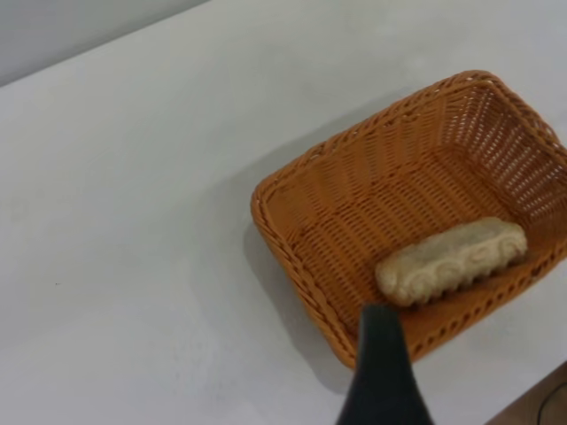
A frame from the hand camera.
the bread at column 452, row 262 depth (from camera) (cm):
49.0
closer: the surface at column 301, row 297 or the surface at column 30, row 310:
surface at column 301, row 297
direct distance the surface at column 517, row 244–the surface at column 30, row 310 (cm):
45.9
estimated depth of the surface at column 517, row 244 (cm):
50.6
the surface at column 520, row 318 z distance from camera (cm):
54.7
